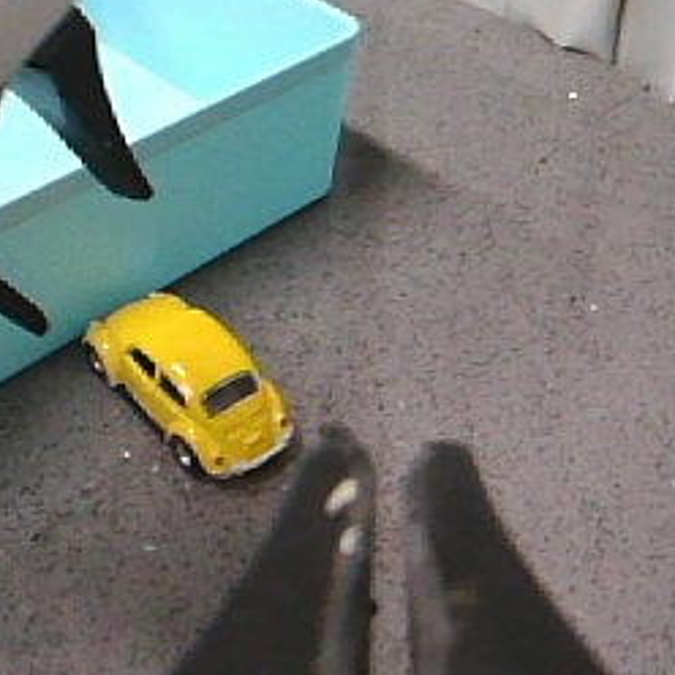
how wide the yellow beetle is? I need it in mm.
around 48 millimeters
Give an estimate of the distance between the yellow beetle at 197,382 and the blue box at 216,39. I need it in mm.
around 243 millimeters
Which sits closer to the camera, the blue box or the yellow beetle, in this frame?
the yellow beetle
